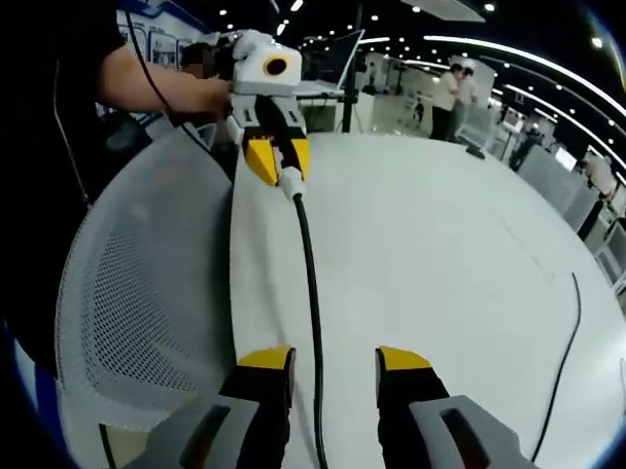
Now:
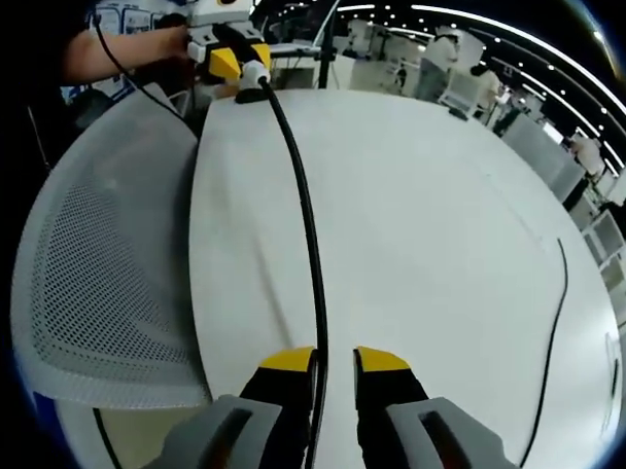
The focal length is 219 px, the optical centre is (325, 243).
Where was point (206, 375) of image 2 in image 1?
hidden
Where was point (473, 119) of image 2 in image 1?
[489, 156]
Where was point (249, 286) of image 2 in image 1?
[287, 332]
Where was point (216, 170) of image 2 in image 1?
[251, 219]
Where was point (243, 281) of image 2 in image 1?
[281, 327]
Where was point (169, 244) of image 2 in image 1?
[209, 288]
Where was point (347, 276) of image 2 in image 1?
[372, 325]
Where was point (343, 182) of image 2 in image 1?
[369, 236]
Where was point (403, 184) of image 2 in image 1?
[423, 236]
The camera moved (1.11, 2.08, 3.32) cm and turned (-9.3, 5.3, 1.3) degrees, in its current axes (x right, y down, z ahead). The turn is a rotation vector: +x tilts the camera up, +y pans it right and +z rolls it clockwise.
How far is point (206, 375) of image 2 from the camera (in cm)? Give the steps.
Same point in image 1: hidden, so can't triangulate
Estimated depth ≈ 13.9 cm
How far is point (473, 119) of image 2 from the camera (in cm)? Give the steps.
Same point in image 1: (489, 156)
Lens distortion: too large to triangulate
Estimated depth ≈ 83.0 cm
